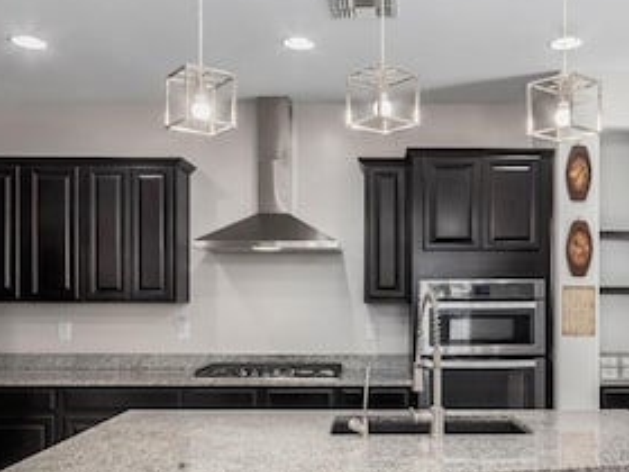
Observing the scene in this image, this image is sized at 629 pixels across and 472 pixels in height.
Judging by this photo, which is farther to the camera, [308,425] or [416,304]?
[416,304]

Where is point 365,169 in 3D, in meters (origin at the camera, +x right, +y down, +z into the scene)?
(0.34, -0.43, 5.24)

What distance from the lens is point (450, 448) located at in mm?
2503

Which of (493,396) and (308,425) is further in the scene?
(493,396)

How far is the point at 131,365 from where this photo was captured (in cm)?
548

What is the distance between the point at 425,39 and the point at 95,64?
190 centimetres

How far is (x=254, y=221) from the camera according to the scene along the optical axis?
5172 mm

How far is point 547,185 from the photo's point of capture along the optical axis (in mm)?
4867

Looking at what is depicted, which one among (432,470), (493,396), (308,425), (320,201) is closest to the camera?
(432,470)

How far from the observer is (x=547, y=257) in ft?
15.8

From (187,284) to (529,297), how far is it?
222 cm

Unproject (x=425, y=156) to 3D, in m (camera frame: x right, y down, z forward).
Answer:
(0.70, -0.49, 4.95)

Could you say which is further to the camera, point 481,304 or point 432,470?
point 481,304

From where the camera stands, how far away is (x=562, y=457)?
2.32 m

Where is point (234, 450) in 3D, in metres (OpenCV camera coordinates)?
(-0.25, 0.69, 2.54)

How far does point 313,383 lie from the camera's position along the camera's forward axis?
184 inches

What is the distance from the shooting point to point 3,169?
5.24 meters

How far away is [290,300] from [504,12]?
2528mm

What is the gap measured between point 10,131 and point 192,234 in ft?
4.70

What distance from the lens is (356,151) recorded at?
18.1 ft

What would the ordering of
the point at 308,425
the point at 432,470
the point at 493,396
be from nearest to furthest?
the point at 432,470 < the point at 308,425 < the point at 493,396

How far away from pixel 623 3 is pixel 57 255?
364 centimetres

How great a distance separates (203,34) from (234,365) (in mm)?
2157
